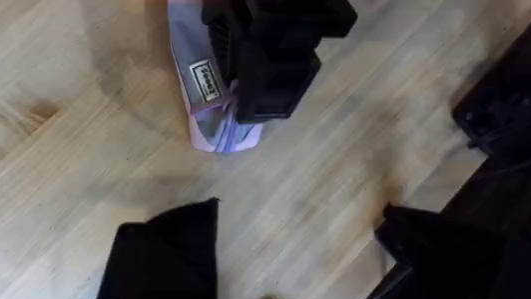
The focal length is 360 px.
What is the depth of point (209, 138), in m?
0.337
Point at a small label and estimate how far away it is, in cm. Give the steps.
Position in the image: (201, 69)
Opposite edges: (198, 62), (213, 99)
Apparent size = sqrt((213 - 198)**2 + (99 - 62)**2) = 40 px
Actual size ~ 3.6 cm
Distance = focal length * actual size / apparent size = 360 * 3.6 / 40 = 32.4 cm
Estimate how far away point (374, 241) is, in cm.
40.3
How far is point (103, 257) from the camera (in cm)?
35.3
